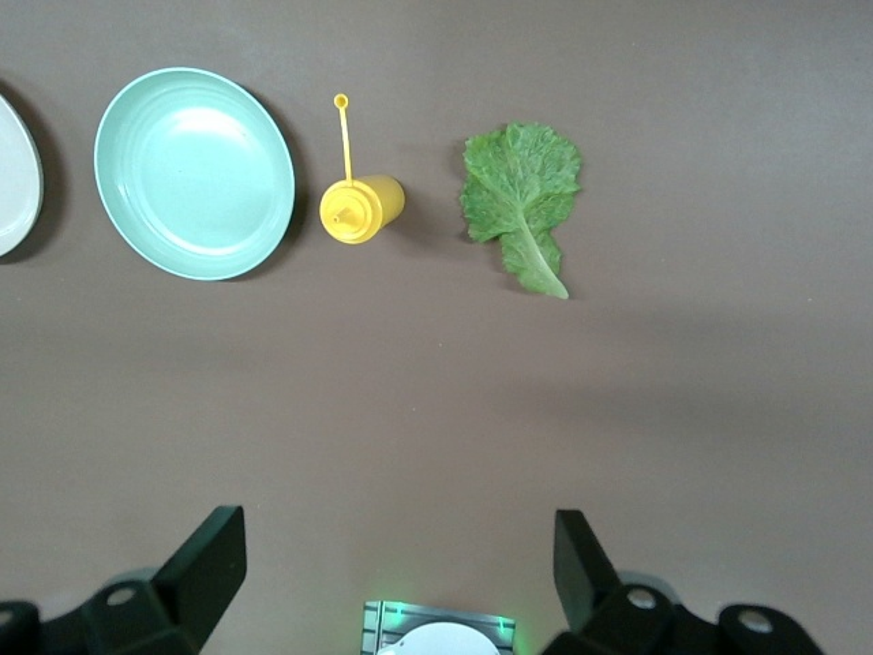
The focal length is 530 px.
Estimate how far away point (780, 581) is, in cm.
63.2
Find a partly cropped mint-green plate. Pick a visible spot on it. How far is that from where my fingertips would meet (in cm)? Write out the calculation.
Where the fingertips would meet: at (405, 522), depth ≈ 16.4 cm
Partly cropped mint-green plate: at (193, 160), depth ≈ 52.3 cm
Forward = object depth - fingertip depth = 52.3 - 16.4 = 35.9 cm
Right of the fingertips ≈ -23.6 cm
Down from the fingertips ≈ -22.9 cm
Straight-line distance = sqrt(forward^2 + right^2 + down^2) = sqrt(35.9^2 + (-23.6)^2 + (-22.9)^2) = 48.7 cm
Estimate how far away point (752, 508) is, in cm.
60.5
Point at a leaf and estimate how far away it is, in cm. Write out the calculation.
Location: (523, 167)
Edges: (511, 271), (527, 125)
Apparent size = sqrt((527 - 511)^2 + (271 - 125)^2) = 147 px
Real size ≈ 13.8 cm
Depth = focal length * real size / apparent size = 530 * 13.8 / 147 = 49.8 cm
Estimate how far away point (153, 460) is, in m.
0.636
